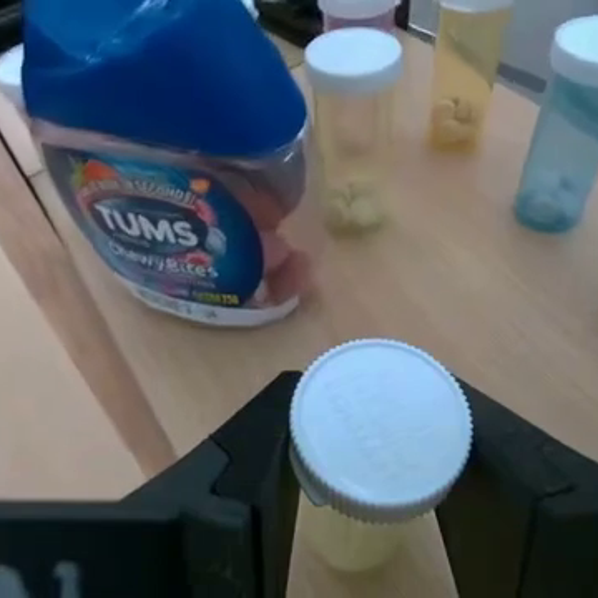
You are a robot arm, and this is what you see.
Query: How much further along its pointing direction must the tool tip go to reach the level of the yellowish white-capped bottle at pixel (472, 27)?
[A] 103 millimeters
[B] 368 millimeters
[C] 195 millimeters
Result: [A]
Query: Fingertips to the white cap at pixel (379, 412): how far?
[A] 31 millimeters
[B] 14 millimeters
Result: [A]
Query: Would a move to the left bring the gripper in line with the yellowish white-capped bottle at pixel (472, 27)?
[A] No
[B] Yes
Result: [A]
